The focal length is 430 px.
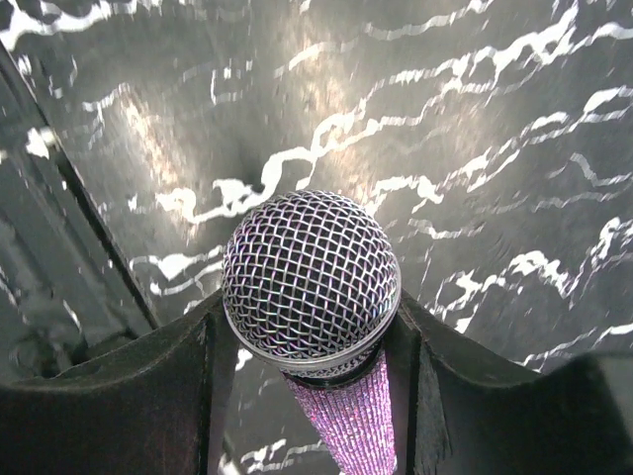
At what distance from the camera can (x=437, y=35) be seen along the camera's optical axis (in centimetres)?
26.4

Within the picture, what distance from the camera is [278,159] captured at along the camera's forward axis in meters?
0.272

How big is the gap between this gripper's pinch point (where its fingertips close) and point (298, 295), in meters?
0.045

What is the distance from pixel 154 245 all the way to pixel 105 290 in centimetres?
4.4

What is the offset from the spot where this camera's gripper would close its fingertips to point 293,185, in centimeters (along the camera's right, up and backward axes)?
(-1.3, 5.2, -12.9)

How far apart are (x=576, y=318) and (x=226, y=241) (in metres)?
0.288

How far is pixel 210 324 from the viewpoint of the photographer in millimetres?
106

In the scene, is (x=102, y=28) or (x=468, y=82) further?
(x=468, y=82)

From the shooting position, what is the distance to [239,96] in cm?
25.8

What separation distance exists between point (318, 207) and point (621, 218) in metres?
0.314

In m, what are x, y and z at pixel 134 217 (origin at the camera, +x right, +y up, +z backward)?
(-0.112, 0.012, -0.269)

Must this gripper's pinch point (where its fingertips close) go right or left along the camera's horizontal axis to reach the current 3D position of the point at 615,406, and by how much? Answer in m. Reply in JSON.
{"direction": "right", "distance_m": 0.025}

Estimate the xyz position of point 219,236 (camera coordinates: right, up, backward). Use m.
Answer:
(-0.063, 0.001, -0.280)

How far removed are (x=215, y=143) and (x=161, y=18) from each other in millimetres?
73

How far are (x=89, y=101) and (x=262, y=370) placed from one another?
0.232 meters

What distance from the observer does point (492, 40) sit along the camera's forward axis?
26.9 cm

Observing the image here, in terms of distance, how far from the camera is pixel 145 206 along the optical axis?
0.268m

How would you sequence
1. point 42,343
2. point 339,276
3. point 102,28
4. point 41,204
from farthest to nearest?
1. point 42,343
2. point 41,204
3. point 102,28
4. point 339,276

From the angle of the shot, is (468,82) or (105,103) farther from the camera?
(468,82)

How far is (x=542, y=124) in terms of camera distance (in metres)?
0.290

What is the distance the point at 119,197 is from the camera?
0.264m

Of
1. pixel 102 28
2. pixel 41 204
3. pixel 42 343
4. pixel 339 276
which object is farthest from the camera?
pixel 42 343

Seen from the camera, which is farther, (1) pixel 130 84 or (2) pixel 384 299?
(1) pixel 130 84

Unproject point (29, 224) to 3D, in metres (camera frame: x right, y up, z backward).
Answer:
(-0.171, 0.008, -0.261)

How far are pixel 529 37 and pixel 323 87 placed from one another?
140 millimetres

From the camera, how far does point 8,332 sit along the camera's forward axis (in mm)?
277

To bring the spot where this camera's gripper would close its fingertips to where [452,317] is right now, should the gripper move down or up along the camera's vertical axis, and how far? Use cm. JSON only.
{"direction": "down", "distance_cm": 4.2}
